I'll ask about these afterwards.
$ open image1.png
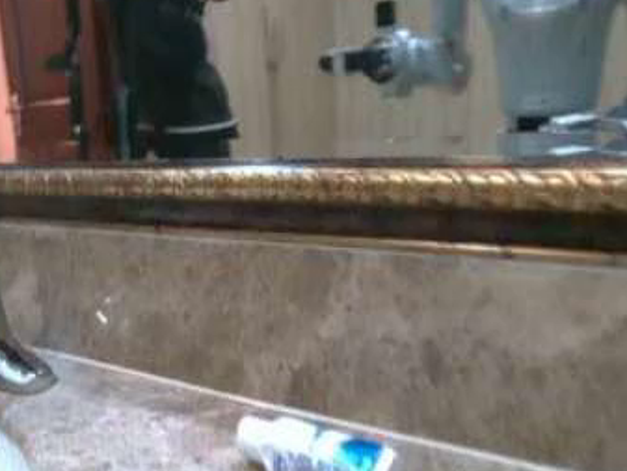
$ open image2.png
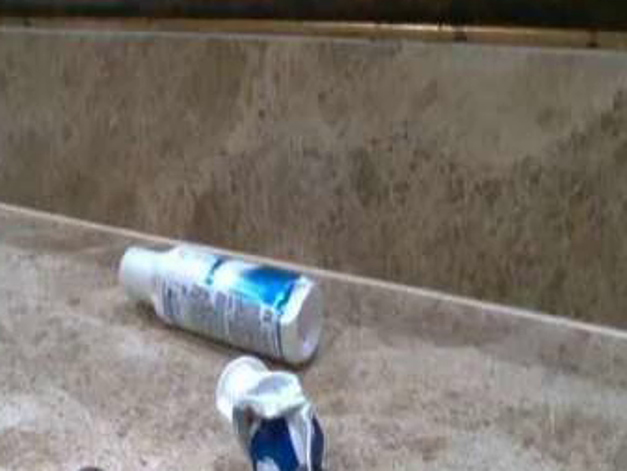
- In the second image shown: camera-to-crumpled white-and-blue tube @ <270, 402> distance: 0.239 m
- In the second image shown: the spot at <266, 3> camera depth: 0.406 m
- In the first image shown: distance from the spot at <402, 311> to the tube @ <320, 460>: 0.122 m
